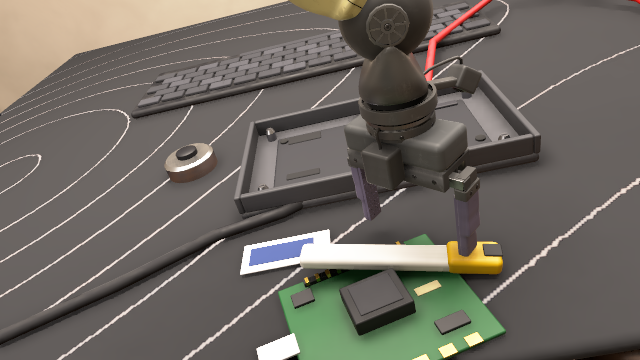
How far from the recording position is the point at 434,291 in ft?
1.50

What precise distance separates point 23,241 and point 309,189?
1.564 feet

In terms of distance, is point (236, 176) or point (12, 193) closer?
point (236, 176)

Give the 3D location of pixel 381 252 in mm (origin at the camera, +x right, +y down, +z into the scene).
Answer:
(64, 76, 481)

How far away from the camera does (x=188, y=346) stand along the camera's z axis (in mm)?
476

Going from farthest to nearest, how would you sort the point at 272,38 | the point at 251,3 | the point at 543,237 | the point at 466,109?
1. the point at 251,3
2. the point at 272,38
3. the point at 466,109
4. the point at 543,237

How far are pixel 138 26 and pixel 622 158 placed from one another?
2454 millimetres

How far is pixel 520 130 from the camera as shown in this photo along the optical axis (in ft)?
2.02

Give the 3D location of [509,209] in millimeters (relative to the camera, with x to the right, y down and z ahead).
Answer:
(220, 34, 535)

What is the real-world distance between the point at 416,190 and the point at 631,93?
0.37 metres

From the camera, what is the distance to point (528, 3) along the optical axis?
1100 mm

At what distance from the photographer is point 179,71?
4.052 feet

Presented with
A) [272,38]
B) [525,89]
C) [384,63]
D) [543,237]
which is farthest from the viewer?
[272,38]

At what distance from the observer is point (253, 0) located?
7.895 feet

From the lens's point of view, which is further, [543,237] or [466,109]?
[466,109]

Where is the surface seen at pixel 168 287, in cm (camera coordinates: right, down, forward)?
(-18.3, 13.0, 55.9)

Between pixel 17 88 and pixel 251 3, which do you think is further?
pixel 17 88

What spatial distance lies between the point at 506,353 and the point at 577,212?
0.20m

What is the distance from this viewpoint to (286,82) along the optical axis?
1.02 meters

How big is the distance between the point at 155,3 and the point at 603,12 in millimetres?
2122

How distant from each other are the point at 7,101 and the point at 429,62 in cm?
271.2

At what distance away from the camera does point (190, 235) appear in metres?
0.64

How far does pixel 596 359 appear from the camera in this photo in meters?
0.39
